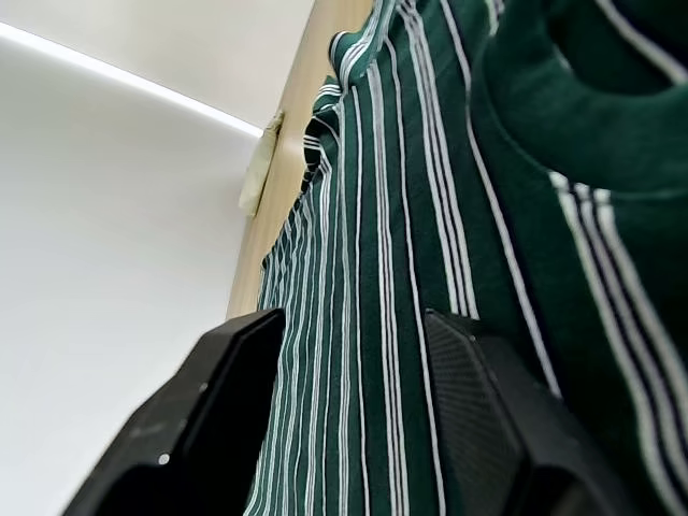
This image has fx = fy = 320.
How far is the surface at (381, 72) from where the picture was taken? 7.8 inches
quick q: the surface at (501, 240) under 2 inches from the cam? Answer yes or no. No
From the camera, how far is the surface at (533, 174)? 3.5 inches
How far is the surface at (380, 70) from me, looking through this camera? 7.8 inches
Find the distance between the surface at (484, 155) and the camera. 4.1 inches
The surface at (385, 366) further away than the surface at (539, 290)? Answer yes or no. Yes
